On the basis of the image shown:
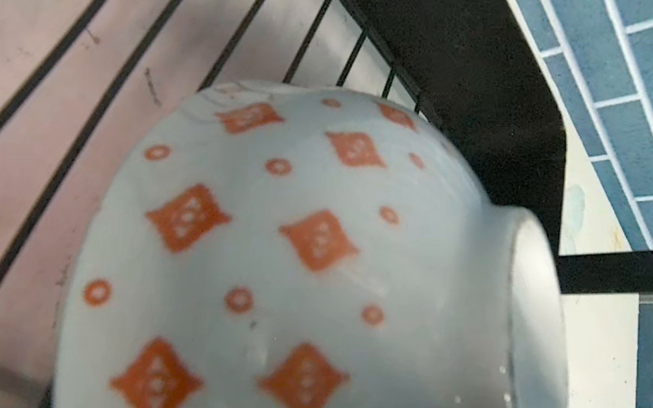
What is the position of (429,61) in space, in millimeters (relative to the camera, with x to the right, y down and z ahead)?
(40, -51, 195)

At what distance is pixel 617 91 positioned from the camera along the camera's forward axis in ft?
1.356

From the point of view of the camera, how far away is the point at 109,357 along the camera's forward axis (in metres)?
0.070

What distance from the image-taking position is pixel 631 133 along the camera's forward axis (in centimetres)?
44.0

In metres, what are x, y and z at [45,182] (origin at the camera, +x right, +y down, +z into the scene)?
(-0.064, -0.005, 0.123)

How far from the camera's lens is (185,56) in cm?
15.2

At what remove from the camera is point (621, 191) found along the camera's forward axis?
1.631 feet

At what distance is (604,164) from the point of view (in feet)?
1.573

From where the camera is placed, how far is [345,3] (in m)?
0.194

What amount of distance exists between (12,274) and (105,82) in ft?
0.156

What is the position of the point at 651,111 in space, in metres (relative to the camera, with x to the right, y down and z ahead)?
(0.271, -0.072, 0.415)

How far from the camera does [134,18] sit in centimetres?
14.2

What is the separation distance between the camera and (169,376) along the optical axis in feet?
0.222
